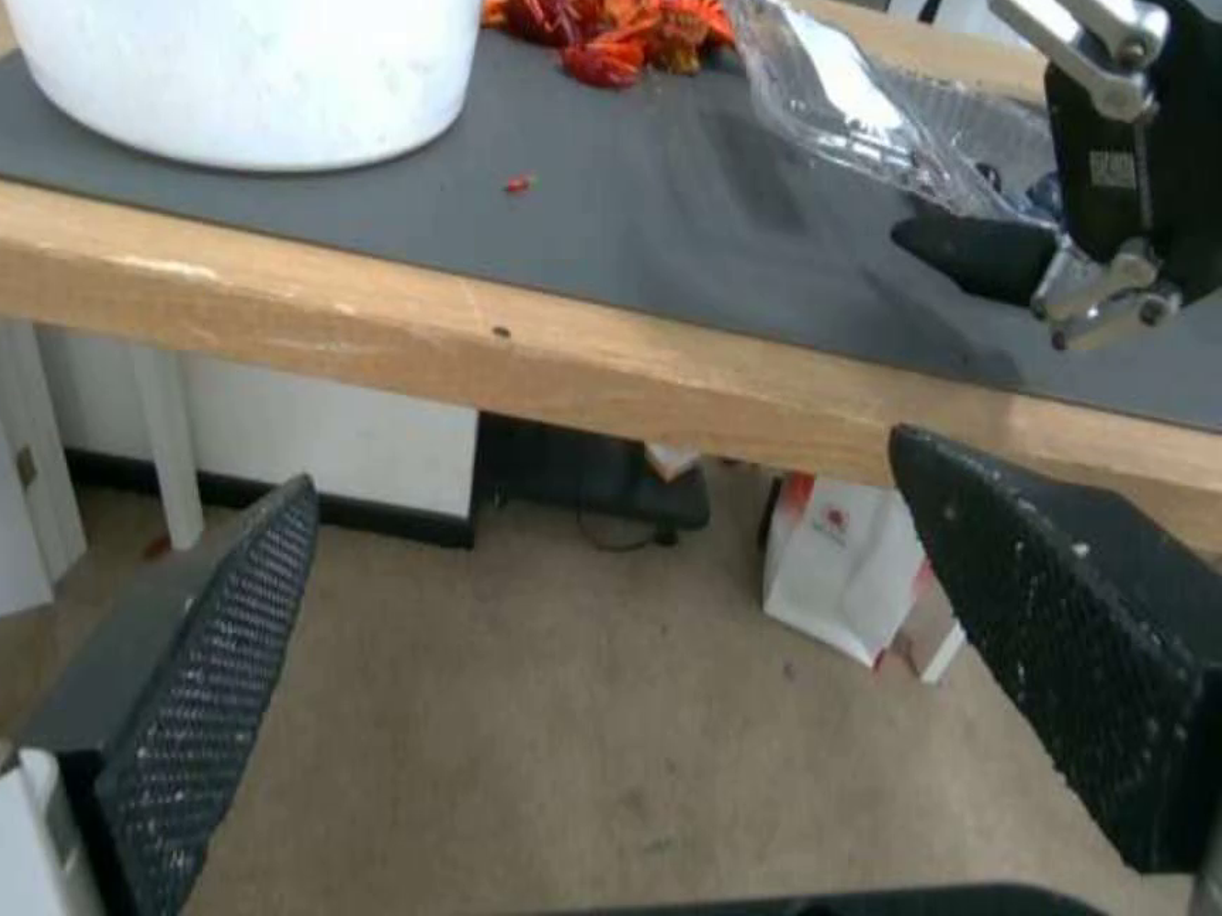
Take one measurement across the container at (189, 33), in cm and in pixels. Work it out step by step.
Actual size ≈ 17.5 cm
Edge pixels: (16, 33), (476, 33)
Size in pixels = 476 - 16 = 460 px
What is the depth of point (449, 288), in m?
0.24
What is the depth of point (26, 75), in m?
0.28
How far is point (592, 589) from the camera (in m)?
1.19
